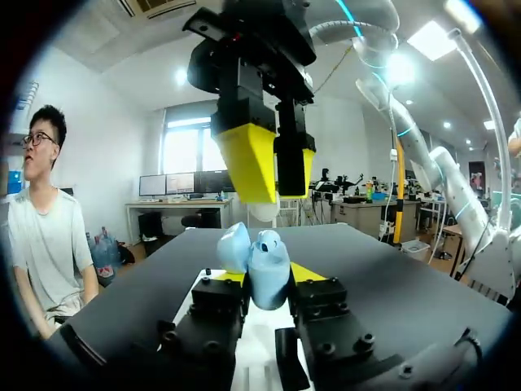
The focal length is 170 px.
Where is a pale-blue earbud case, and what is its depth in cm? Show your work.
Pixel: (267, 255)
Opposite edges: (247, 270), (290, 270)
Apparent size = 290 - 247 = 43 px
Actual size ~ 2.4 cm
Distance from the camera = focal length * actual size / apparent size = 170 * 2.4 / 43 = 9.5 cm
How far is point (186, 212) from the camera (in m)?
2.559
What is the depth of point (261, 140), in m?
0.069
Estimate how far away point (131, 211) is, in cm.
210.8
